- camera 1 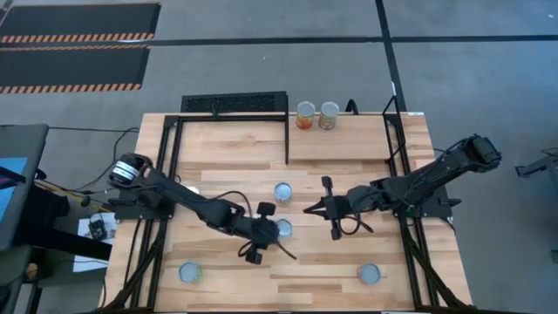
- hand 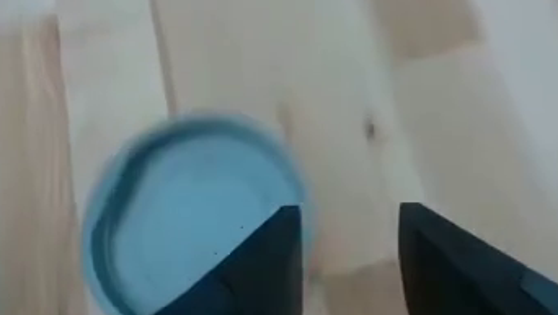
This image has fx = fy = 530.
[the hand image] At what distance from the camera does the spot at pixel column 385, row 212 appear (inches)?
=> 7.8
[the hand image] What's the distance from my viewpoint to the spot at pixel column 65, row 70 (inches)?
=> 9.3
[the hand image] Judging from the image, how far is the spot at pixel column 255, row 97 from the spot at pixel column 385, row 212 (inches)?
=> 2.8
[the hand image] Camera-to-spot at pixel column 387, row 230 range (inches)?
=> 7.7
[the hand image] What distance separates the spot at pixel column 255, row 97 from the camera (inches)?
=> 8.6
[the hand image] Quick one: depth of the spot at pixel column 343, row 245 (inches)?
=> 7.7
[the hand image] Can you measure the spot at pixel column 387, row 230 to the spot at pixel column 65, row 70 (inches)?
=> 6.1
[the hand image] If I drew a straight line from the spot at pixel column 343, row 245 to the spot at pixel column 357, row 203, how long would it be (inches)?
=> 0.7
